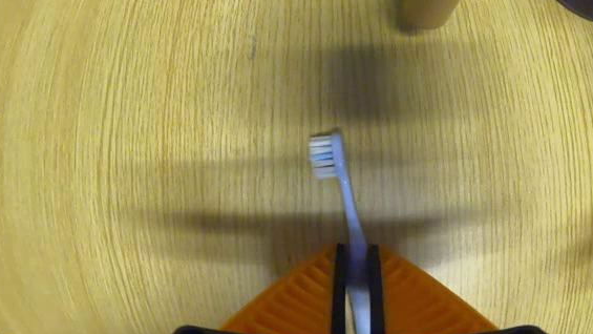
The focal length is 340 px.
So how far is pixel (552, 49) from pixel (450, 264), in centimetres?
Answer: about 16 cm
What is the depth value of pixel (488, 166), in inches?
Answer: about 6 in
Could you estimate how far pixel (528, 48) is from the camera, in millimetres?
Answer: about 154 mm
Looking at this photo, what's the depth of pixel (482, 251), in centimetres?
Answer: about 16 cm
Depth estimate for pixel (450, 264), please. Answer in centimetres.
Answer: about 16 cm
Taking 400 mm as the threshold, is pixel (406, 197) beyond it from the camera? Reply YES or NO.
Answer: NO
